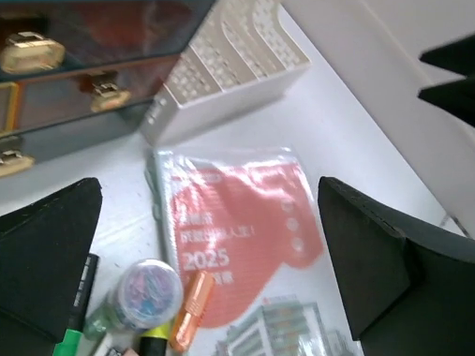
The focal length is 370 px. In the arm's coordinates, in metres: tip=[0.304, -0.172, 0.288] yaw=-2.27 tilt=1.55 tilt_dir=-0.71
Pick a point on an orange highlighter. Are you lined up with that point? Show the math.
Orange highlighter: at (200, 287)
Where the gripper would land if lowered straight down: (75, 320)
Offset right in the image ≈ 0.120 m
Offset up in the image ≈ 0.044 m
Image right, in the arm's axes = (cos(yaw), sin(yaw)) = (cos(-2.27), sin(-2.27)) = (-0.644, -0.765)
Image up, in the arm's axes = (-sin(yaw), cos(yaw)) = (0.765, -0.644)
Move = offset right × image right + offset up × image up = 0.120 × (-0.644, -0.765) + 0.044 × (0.765, -0.644) = (-0.044, -0.120) m
Target = tip + move = (0.304, -0.172) + (-0.044, -0.120) = (0.260, -0.292) m
Distance to move = √((-0.044)² + (-0.120)²) = 0.128 m
Lined up (within 0.02 m)? 0.128 ≥ 0.02, so no
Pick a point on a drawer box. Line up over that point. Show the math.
Drawer box: at (51, 99)
Where the gripper would land if lowered straight down: (75, 320)
Offset right in the image ≈ -0.078 m
Offset up in the image ≈ 0.145 m
Image right, in the arm's axes = (cos(yaw), sin(yaw)) = (cos(-2.27), sin(-2.27)) = (-0.644, -0.765)
Image up, in the arm's axes = (-sin(yaw), cos(yaw)) = (0.765, -0.644)
Move = offset right × image right + offset up × image up = -0.078 × (-0.644, -0.765) + 0.145 × (0.765, -0.644) = (0.161, -0.034) m
Target = tip + move = (0.304, -0.172) + (0.161, -0.034) = (0.465, -0.206) m
Distance to move = √(0.161² + (-0.034)²) = 0.165 m
Lined up before the move (within 0.02 m)? 0.165 ≥ 0.02, so no
